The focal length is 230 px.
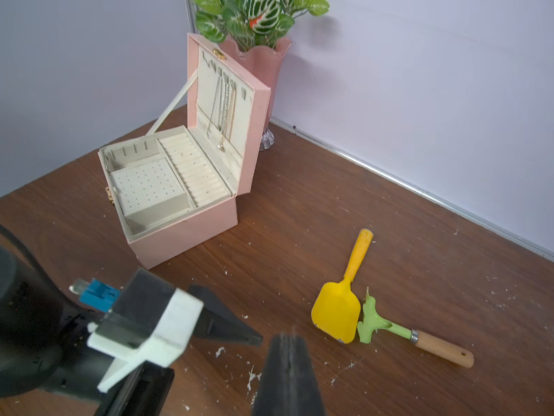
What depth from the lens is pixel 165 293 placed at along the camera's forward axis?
147 mm

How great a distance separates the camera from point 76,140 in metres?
0.564

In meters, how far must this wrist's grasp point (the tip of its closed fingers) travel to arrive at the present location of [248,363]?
0.291

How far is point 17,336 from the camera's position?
0.149 m

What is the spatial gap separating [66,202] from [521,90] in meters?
0.866

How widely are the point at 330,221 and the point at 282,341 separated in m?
0.449

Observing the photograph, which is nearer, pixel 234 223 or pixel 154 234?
pixel 154 234

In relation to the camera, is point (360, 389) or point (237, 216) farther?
point (237, 216)

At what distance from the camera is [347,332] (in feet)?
1.184

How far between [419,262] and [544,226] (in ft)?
0.894

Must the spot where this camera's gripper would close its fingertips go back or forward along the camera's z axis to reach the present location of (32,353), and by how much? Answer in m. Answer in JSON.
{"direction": "forward", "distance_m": 0.064}

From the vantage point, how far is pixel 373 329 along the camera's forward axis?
37.6 cm

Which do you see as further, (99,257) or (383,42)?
(383,42)

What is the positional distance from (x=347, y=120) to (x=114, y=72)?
1.918 ft

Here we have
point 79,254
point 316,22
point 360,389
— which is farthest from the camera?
point 316,22

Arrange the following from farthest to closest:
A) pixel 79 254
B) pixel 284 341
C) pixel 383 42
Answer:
pixel 383 42
pixel 79 254
pixel 284 341

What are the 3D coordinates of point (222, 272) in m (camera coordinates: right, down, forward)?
(-0.098, 0.109, 0.419)

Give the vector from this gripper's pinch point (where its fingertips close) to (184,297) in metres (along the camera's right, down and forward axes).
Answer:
(-0.062, 0.004, 0.057)

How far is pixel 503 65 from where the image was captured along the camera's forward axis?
15.36 inches

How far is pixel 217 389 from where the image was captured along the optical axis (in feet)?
1.023

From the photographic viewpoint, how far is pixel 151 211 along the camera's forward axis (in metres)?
0.393

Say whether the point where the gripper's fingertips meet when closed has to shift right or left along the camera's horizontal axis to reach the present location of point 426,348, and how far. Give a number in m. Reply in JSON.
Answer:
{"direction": "right", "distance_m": 0.232}

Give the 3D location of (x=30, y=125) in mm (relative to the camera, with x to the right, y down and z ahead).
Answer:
(-513, -159, 485)

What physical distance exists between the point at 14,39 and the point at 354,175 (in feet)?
2.418

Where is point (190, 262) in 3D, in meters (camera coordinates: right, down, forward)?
(-0.158, 0.093, 0.423)

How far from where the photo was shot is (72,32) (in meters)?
0.475

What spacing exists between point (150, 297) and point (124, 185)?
0.345m
